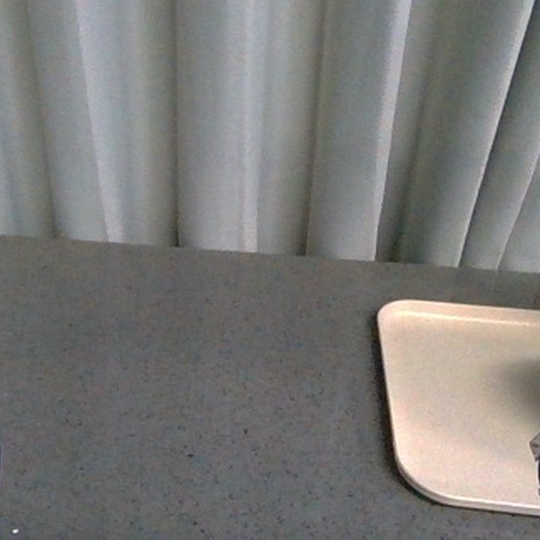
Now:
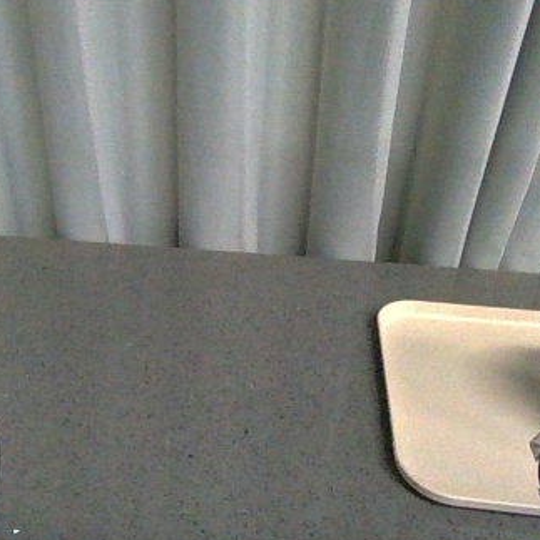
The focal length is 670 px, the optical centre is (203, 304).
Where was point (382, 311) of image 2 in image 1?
[382, 311]
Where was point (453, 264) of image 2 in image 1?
[454, 264]
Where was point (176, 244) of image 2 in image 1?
[176, 244]
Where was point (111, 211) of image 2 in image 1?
[110, 210]
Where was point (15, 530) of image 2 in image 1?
[15, 530]
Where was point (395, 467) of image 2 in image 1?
[395, 467]
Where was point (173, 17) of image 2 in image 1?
[172, 16]
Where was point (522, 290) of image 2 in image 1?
[523, 289]
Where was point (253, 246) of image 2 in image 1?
[252, 245]
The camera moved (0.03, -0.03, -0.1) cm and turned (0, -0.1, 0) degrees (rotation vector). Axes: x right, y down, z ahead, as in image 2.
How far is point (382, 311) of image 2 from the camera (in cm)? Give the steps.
In image 1: (382, 311)
Lens distortion: small
Without the rotation = (382, 311) rotated by (0, 0.1, 0) degrees = (383, 311)
Parallax in x = 383 - 382 = 1 px, too small to triangulate
Depth by eye ~ 58.0 cm
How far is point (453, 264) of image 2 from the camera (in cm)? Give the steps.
In image 1: (454, 264)
Lens distortion: small
Without the rotation = (454, 264) rotated by (0, 0.1, 0) degrees = (455, 264)
Parallax in x = 455 - 453 = 2 px, too small to triangulate
Depth by eye ~ 67.5 cm
